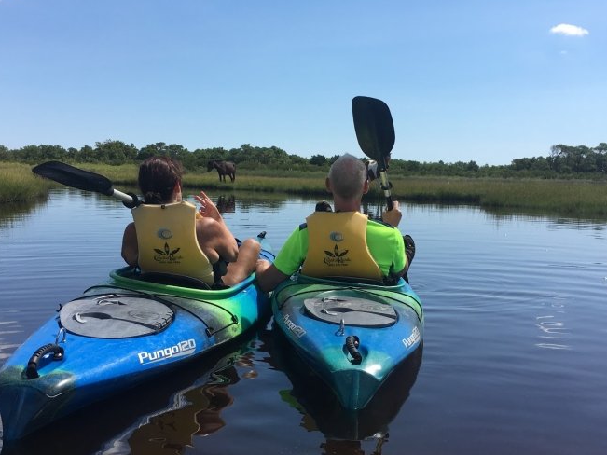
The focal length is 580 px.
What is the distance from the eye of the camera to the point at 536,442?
3.42m

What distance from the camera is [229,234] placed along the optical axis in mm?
5157

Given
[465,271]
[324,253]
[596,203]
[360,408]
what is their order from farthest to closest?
[596,203] → [465,271] → [324,253] → [360,408]

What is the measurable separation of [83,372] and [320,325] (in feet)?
5.25

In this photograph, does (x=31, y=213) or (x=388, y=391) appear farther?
(x=31, y=213)

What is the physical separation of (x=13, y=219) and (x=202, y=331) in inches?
501

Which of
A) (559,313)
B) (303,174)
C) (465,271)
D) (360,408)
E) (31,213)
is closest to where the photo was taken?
(360,408)

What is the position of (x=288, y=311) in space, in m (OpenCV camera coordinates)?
(-0.12, 0.67, 4.64)

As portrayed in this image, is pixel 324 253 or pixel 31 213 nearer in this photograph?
pixel 324 253

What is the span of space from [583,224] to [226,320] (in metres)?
15.5

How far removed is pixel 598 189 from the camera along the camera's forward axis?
2701cm

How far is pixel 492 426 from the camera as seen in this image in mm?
3626

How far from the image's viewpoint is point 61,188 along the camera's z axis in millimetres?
34036

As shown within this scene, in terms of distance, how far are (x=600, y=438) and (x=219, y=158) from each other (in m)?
62.2

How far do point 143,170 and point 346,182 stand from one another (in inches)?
64.1

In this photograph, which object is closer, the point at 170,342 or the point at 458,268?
the point at 170,342

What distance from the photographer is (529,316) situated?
21.4ft

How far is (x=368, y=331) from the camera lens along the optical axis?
13.3ft

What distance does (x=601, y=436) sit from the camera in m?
3.53

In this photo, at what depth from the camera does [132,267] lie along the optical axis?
5079 millimetres

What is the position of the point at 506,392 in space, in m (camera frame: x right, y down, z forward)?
(1.47, 1.19, 4.24)

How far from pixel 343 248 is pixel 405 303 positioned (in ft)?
2.19

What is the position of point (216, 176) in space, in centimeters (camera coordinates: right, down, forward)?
(-601, -352, 4027)
